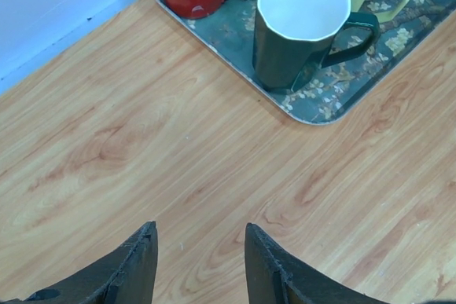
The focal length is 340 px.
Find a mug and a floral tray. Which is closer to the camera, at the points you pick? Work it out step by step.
Mug: at (300, 23), depth ≈ 29.8 cm
Floral tray: at (316, 104), depth ≈ 39.9 cm
Comparison: 29.8 < 39.9
Answer: mug
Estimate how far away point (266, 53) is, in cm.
32.8
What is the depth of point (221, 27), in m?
0.43
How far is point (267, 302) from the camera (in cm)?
9.6
